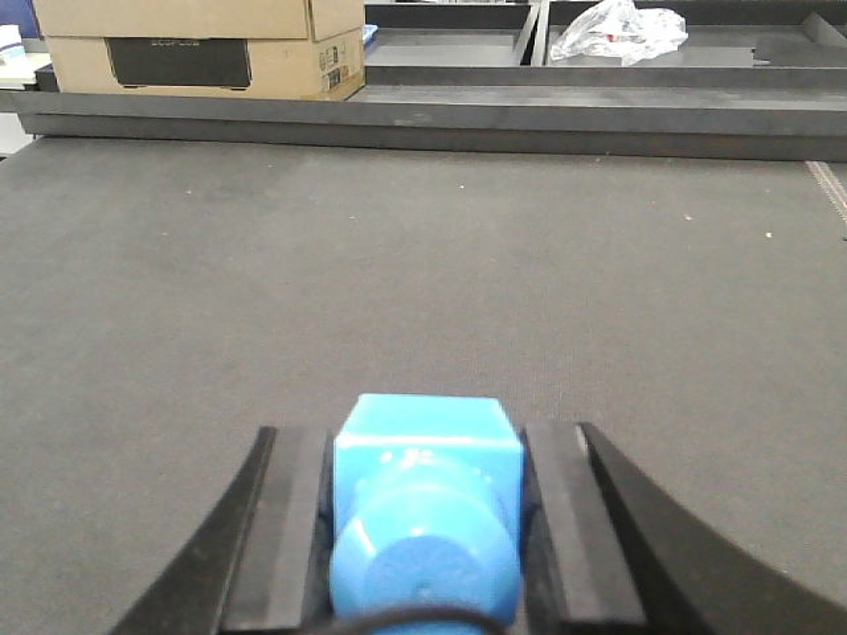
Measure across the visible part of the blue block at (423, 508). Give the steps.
True size: about 2.9 cm
Edges: (334, 506), (522, 511)
Size in the image = sqrt((522 - 334)^2 + (511 - 506)^2) = 188 px
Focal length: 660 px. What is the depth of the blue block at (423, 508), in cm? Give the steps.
Distance from the camera = focal length * true size / size in the image = 660 * 2.9 / 188 = 10.2 cm
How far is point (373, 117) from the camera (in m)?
1.039
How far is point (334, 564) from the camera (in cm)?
9.2
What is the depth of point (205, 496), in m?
0.525
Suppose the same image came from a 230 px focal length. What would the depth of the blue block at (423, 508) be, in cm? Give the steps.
Distance from the camera = focal length * true size / size in the image = 230 * 2.9 / 188 = 3.5 cm
